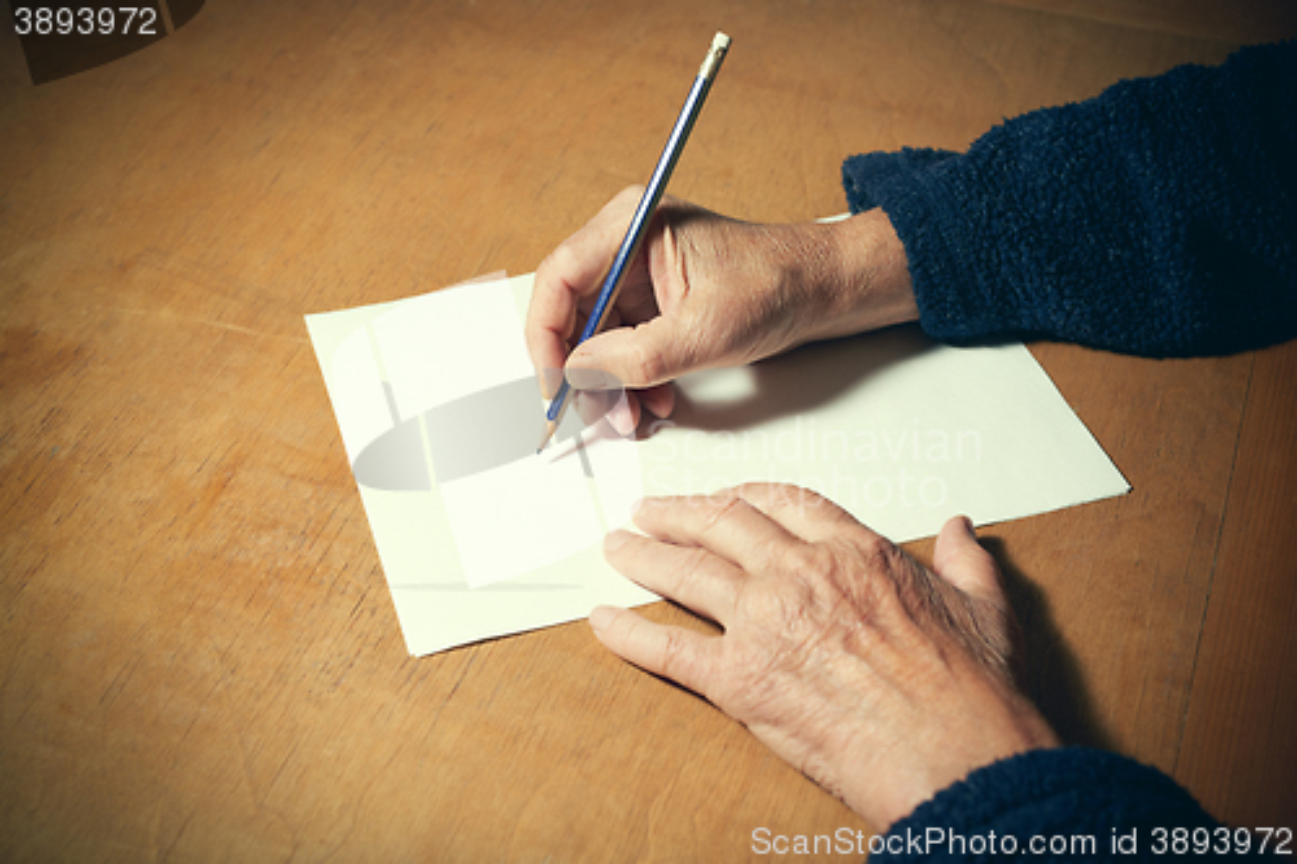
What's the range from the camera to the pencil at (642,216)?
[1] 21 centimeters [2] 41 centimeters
[2]
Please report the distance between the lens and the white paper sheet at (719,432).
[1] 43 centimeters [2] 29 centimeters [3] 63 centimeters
[1]
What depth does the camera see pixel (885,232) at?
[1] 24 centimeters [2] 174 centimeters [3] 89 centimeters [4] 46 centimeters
[4]
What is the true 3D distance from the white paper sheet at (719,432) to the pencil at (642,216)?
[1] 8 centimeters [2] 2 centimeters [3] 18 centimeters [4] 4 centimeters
[1]
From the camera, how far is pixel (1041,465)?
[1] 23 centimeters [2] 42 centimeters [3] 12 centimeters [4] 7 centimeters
[2]
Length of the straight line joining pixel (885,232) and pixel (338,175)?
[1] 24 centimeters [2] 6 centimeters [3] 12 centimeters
[1]
